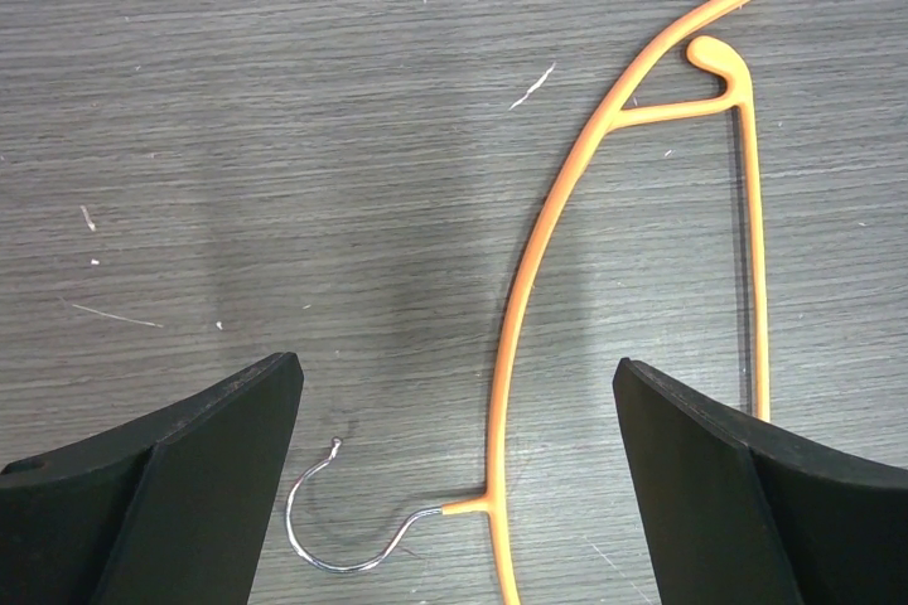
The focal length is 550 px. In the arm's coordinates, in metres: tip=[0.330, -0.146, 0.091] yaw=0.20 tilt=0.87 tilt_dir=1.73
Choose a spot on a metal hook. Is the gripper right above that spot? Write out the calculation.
Metal hook: at (308, 557)
Going straight down, the gripper lands at: (447, 349)
Gap right in the image ~ -0.055 m
Gap up in the image ~ -0.081 m
Image right, in the arm's axes = (cos(yaw), sin(yaw)) = (cos(0.20), sin(0.20)) = (0.980, 0.199)
Image up, in the arm's axes = (-sin(yaw), cos(yaw)) = (-0.199, 0.980)
Move = gap right * image right + gap up * image up = -0.055 * (0.980, 0.199) + (-0.081) * (-0.199, 0.980) = (-0.038, -0.090) m
Goal = tip + move = (0.330, -0.146) + (-0.038, -0.090) = (0.292, -0.236) m
Length of the move = sqrt((-0.038)**2 + (-0.090)**2) = 0.098 m
Lined up (within 0.02 m)? 0.098 >= 0.02, so no
